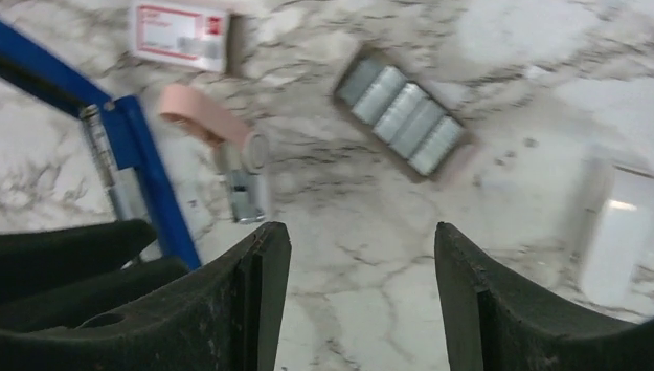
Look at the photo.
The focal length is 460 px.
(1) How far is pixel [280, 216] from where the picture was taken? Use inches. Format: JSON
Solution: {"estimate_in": 11.9}
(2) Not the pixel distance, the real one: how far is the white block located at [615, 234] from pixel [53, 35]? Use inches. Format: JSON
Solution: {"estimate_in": 14.9}
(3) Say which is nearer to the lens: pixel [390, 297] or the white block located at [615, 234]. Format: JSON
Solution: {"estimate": "white block located at [615, 234]"}
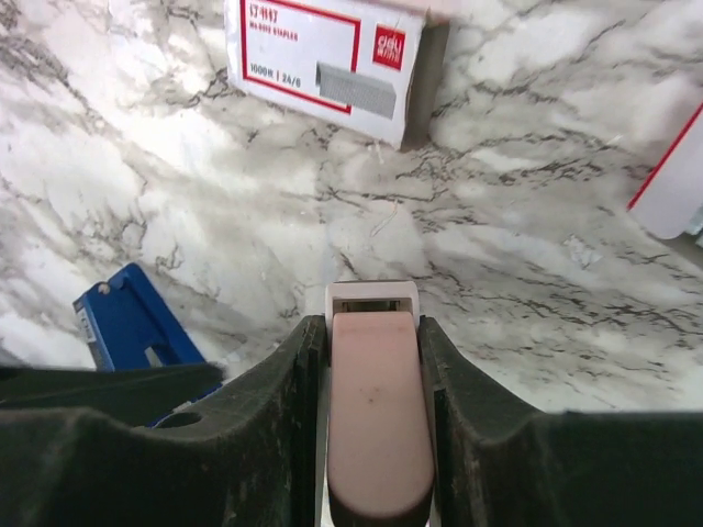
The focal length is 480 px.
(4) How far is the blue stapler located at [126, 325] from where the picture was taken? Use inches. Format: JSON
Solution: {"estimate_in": 11.0}
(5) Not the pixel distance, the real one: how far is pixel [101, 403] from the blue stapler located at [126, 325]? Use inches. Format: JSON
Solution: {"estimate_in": 3.6}
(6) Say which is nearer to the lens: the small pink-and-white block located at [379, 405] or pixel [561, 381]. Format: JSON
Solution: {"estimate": "small pink-and-white block located at [379, 405]"}
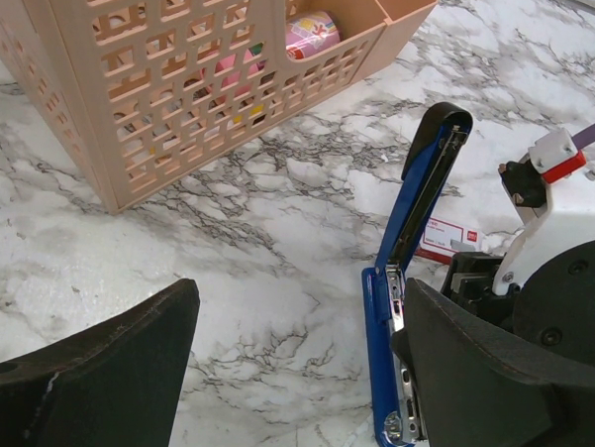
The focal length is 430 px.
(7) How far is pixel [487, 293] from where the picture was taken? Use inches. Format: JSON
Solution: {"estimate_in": 8.5}
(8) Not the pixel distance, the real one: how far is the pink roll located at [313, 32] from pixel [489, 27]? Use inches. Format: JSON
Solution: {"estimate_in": 10.9}
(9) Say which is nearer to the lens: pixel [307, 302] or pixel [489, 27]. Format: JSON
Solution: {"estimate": "pixel [307, 302]"}
